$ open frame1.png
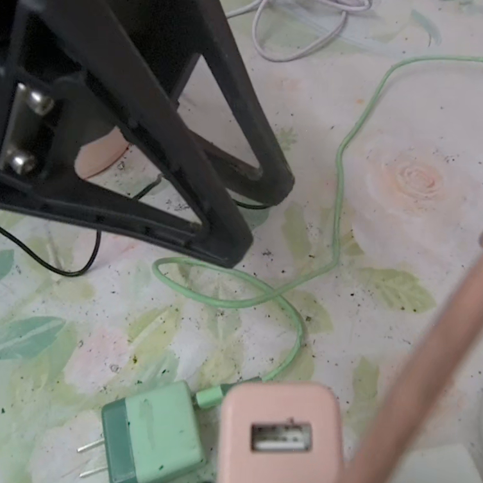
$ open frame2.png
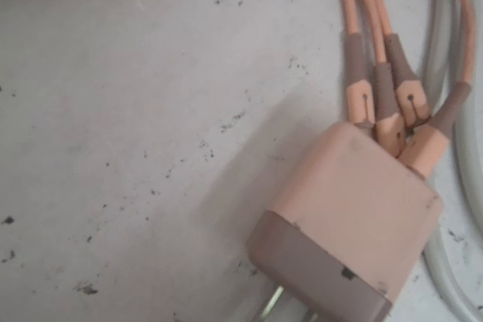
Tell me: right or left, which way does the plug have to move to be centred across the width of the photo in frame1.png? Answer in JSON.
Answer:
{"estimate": "right"}
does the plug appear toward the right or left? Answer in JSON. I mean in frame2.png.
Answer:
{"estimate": "right"}
